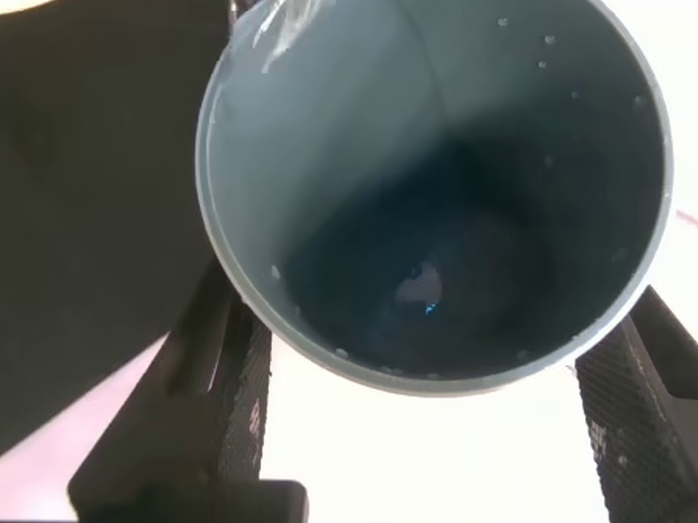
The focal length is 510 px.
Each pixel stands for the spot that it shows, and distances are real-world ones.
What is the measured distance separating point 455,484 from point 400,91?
0.30m

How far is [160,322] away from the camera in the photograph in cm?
35.4

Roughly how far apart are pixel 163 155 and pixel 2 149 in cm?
7.7

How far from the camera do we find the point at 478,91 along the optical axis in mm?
112

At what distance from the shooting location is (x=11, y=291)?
0.878 feet

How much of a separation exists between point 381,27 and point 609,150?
1.95 inches

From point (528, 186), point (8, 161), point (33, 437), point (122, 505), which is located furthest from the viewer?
point (33, 437)

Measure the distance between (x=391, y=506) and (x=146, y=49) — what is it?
0.30 meters

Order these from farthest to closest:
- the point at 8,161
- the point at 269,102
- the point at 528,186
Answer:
the point at 8,161, the point at 528,186, the point at 269,102

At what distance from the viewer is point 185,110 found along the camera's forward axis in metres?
0.28

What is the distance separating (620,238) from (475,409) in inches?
12.13

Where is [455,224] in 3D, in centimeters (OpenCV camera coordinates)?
(3.2, -1.1, 14.8)

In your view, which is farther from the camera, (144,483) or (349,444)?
(349,444)

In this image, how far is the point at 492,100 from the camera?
4.41 inches

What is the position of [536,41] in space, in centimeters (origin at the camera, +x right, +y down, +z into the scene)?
(3.5, -4.1, 9.3)

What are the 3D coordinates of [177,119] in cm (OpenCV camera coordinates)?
(-9.2, -7.7, 28.1)

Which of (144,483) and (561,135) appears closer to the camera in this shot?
(144,483)

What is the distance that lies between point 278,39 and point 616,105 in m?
0.06

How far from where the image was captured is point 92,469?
0.225 ft

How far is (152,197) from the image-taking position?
0.981 ft

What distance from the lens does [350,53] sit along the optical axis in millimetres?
102

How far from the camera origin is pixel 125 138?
10.45 inches
